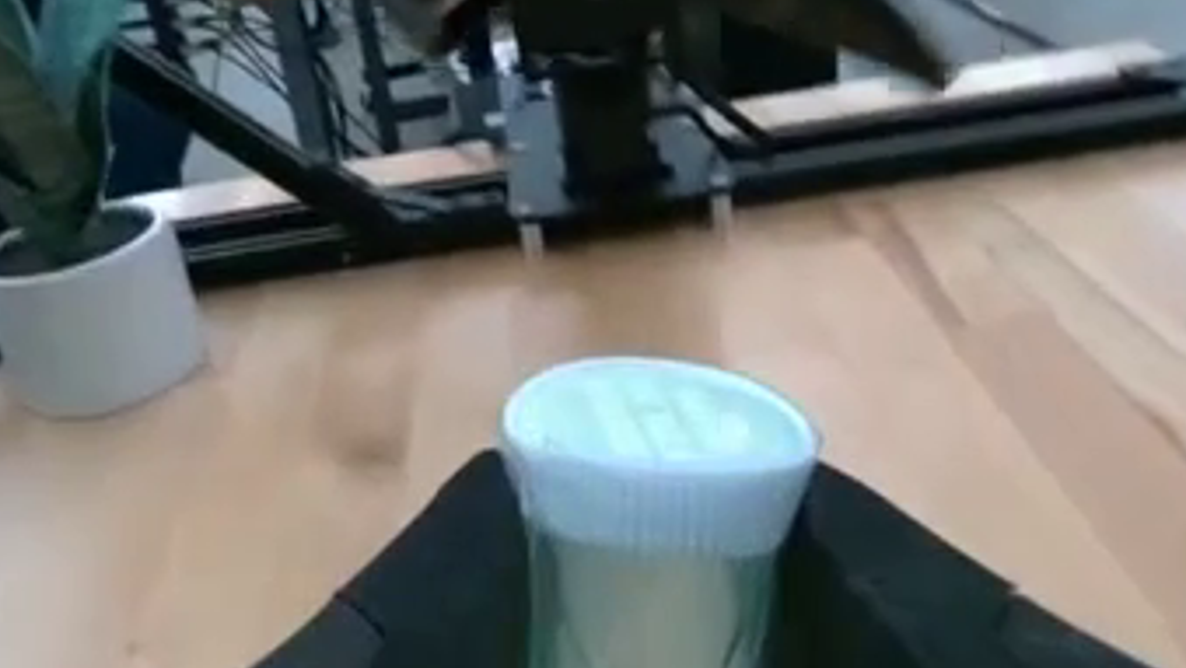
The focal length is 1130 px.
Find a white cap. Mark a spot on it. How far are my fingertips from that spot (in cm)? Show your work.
Where the fingertips would meet: at (659, 483), depth ≈ 10.9 cm
White cap: at (659, 445), depth ≈ 8.9 cm
Ahead = object depth - fingertip depth = 8.9 - 10.9 = -2.0 cm
Right of the fingertips ≈ -0.2 cm
Down from the fingertips ≈ -0.6 cm
Distance = √(ahead² + right² + down²) = √((-2.0)² + (-0.2)² + (-0.6)²) = 2.1 cm
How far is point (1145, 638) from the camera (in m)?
0.332
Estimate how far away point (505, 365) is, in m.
0.530
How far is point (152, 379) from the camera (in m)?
0.549
